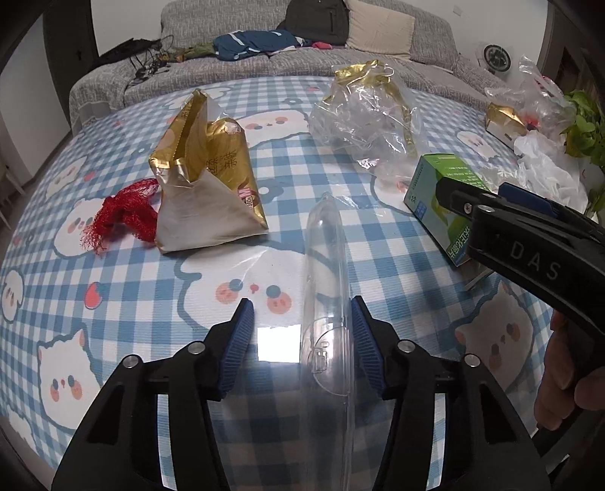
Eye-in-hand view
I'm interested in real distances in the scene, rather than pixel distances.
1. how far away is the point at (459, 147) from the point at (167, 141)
approximately 35.5 cm
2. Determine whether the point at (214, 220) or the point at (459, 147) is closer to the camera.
the point at (214, 220)
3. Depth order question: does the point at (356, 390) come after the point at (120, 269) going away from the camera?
no
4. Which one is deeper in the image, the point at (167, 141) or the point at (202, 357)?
the point at (167, 141)
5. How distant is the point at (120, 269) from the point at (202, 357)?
approximately 12.4 cm
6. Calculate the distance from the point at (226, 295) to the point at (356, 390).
approximately 9.4 cm
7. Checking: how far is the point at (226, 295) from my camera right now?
approximately 13.5 cm
